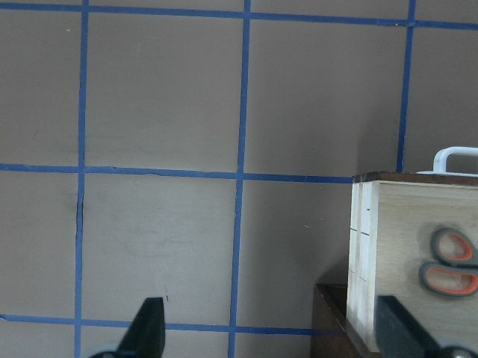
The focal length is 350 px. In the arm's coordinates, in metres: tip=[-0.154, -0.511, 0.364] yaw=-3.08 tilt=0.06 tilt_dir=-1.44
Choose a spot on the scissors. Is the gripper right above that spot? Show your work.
Scissors: at (452, 277)
Going straight down, the gripper lands at: (250, 206)
Error right in the picture ≈ 0.236 m
Error up in the picture ≈ -0.072 m
Picture right, in the arm's axes = (cos(yaw), sin(yaw)) = (cos(-3.08), sin(-3.08)) = (-0.998, -0.062)
Picture up, in the arm's axes = (-sin(yaw), cos(yaw)) = (0.062, -0.998)
Move = error right × picture right + error up × picture up = 0.236 × (-0.998, -0.062) + (-0.072) × (0.062, -0.998) = (-0.240, 0.057) m
New position = tip + move = (-0.154, -0.511) + (-0.240, 0.057) = (-0.394, -0.454) m
Length of the move = √((-0.240)² + 0.057²) = 0.247 m
Lined up (within 0.02 m)? 0.247 ≥ 0.02, so no
